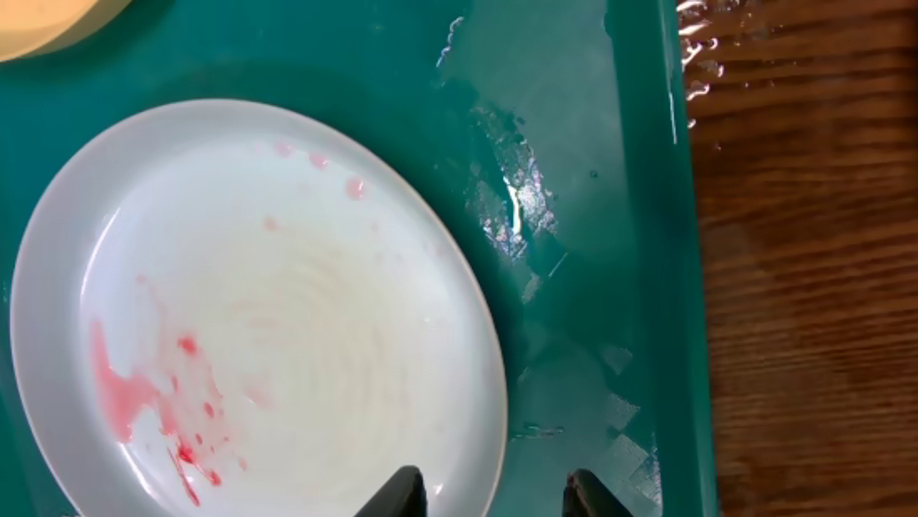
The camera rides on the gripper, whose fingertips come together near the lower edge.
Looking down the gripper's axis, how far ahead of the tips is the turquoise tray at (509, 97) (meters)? 0.103
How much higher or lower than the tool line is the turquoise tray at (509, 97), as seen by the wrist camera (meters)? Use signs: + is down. -0.058
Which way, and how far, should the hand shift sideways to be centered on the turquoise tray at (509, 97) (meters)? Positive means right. 0.005
